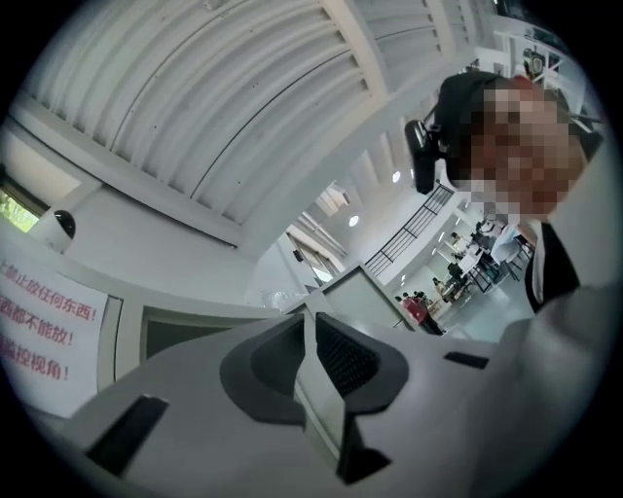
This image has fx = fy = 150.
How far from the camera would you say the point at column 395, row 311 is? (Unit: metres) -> 0.253 m.
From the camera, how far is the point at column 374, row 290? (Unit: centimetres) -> 29.3 cm.
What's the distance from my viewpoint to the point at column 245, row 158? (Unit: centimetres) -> 94.7 cm.
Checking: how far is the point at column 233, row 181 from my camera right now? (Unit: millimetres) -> 1017 mm.
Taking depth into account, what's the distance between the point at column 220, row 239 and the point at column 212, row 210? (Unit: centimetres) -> 25.5 cm.
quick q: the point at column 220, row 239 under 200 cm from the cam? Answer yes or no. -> Yes.
